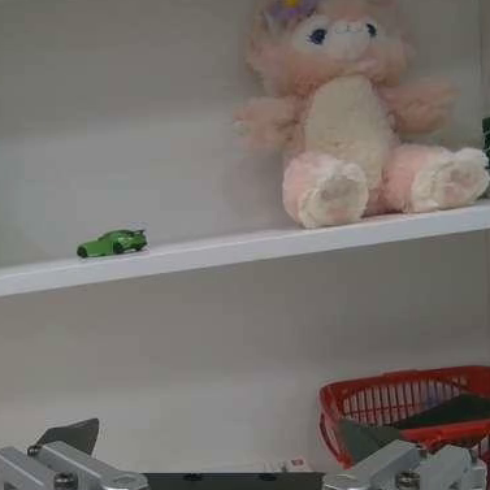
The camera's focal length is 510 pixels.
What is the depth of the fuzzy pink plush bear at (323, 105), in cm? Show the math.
Real size ~ 23.4 cm
Opposite edges: (237, 118), (450, 87)
Size in the image = sqrt((450 - 237)**2 + (118 - 87)**2) = 215 px
Distance = focal length * real size / size in the image = 510 * 23.4 / 215 = 55.5 cm
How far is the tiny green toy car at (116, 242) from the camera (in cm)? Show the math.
Real size ~ 7.9 cm
Opposite edges: (76, 250), (145, 237)
Size in the image = sqrt((145 - 76)**2 + (250 - 237)**2) = 70 px
Distance = focal length * real size / size in the image = 510 * 7.9 / 70 = 57.6 cm
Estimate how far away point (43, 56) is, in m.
0.659
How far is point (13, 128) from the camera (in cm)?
67.8
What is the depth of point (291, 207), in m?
0.519
